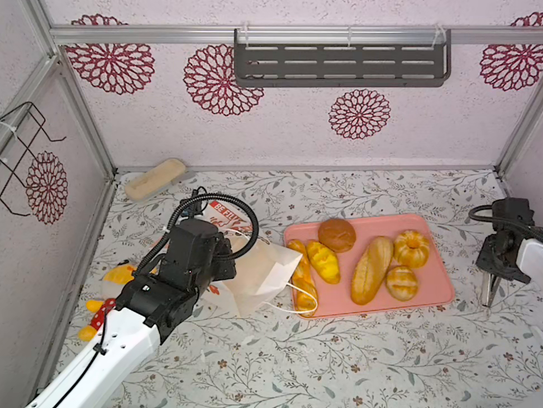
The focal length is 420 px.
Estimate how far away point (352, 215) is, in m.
1.137
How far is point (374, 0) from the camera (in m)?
0.906
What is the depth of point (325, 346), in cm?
90.2
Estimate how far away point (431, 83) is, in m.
0.949
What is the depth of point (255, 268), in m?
0.955
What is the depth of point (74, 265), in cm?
109.0
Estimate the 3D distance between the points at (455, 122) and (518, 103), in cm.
16.3
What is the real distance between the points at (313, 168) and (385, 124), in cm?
24.6
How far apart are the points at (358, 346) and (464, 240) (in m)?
0.416
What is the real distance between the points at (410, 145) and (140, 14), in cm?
79.8
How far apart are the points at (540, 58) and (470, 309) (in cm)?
63.6
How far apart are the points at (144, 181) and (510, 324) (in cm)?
98.6
